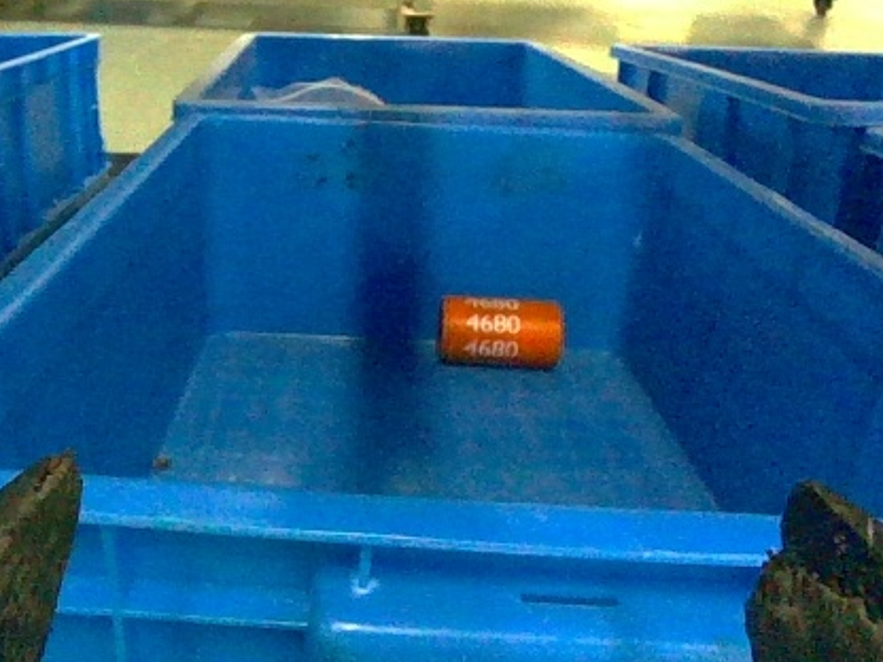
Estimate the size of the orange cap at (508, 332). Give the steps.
Actual span ≈ 8.2 cm
Edge pixels: (441, 328), (566, 337)
Apparent span = sqrt((566 - 441)^2 + (337 - 328)^2) = 125 px
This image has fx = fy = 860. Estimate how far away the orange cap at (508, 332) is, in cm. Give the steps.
Distance = focal length * actual span / apparent span = 860 * 8.2 / 125 = 56.4 cm
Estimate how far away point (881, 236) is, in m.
0.56
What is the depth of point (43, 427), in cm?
28.8
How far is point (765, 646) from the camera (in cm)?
9.6
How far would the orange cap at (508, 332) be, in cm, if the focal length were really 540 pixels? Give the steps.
Distance = focal length * actual span / apparent span = 540 * 8.2 / 125 = 35.4 cm
